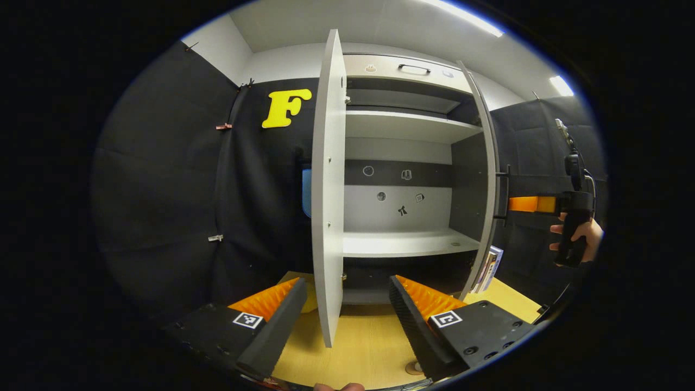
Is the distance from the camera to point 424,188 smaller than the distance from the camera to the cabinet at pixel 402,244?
No.
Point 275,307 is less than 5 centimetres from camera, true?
No.
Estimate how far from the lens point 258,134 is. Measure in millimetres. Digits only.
811
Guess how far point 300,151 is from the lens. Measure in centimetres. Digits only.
86.8
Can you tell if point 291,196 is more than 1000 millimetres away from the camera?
No.
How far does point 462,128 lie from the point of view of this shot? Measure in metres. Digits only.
0.469
